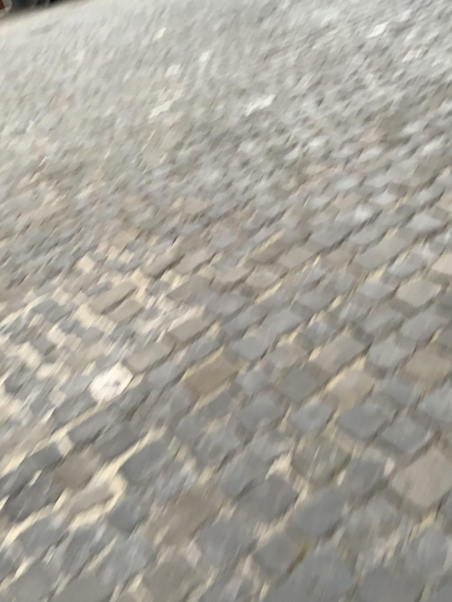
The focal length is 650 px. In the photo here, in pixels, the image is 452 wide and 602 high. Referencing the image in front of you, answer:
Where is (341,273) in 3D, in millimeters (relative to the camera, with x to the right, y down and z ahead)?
(426, -102, 2406)

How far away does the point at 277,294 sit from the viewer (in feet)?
7.89

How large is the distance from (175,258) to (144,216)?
0.55 meters

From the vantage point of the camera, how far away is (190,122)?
4.42m

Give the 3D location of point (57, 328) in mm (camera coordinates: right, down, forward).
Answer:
(-698, 112, 2669)

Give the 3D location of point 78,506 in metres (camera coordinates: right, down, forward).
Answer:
(-0.41, 0.58, 1.83)

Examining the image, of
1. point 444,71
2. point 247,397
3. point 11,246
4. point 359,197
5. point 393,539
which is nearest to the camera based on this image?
point 393,539

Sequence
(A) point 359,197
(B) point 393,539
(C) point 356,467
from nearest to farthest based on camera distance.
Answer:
(B) point 393,539 → (C) point 356,467 → (A) point 359,197

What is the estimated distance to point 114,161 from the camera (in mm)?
4167

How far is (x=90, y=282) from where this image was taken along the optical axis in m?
2.89

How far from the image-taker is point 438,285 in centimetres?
220

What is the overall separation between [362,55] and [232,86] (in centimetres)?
98

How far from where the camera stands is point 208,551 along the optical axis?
1.60 m

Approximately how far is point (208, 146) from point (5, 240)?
131cm

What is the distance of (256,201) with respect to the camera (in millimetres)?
3091

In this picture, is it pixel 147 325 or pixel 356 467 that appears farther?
pixel 147 325

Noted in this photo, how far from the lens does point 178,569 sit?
1.58 metres

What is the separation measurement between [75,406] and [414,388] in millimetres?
1106

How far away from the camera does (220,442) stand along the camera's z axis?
6.18 ft

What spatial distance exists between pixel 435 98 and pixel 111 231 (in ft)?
6.30

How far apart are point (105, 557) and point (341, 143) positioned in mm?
2436

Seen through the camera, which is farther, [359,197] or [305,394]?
[359,197]
